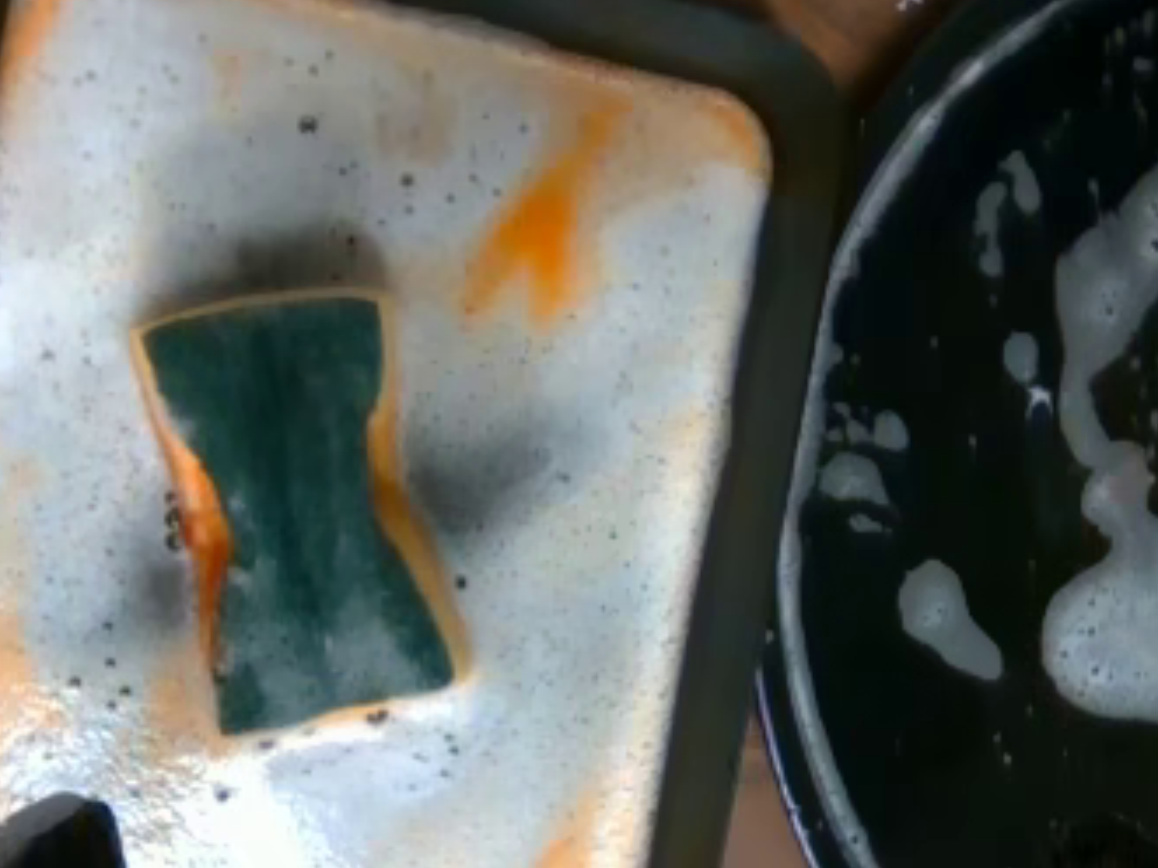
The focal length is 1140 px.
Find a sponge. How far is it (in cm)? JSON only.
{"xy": [292, 516], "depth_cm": 23.5}
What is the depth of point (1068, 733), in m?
0.30
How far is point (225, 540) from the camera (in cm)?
23.5
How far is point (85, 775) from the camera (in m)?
0.25
